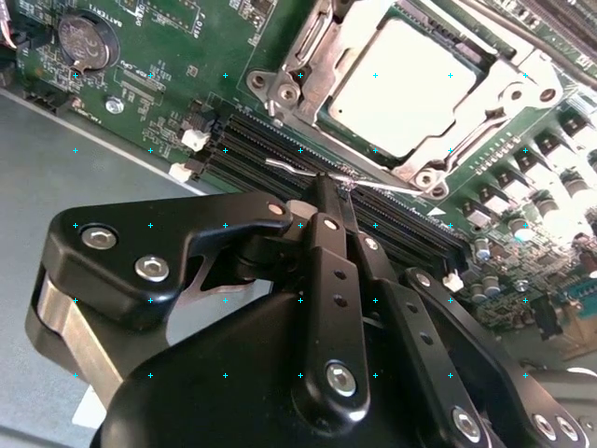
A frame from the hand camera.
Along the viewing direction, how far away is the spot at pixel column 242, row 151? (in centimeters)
17.0
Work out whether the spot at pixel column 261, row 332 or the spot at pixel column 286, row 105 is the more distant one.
spot at pixel column 286, row 105
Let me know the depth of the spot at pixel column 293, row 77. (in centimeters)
14.1
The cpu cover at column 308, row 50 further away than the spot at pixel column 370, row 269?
yes
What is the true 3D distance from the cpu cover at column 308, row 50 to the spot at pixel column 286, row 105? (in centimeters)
2.4
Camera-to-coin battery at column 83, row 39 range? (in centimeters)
14.3
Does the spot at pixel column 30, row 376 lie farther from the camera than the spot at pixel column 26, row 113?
no
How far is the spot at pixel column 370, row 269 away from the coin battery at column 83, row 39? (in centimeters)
14.0
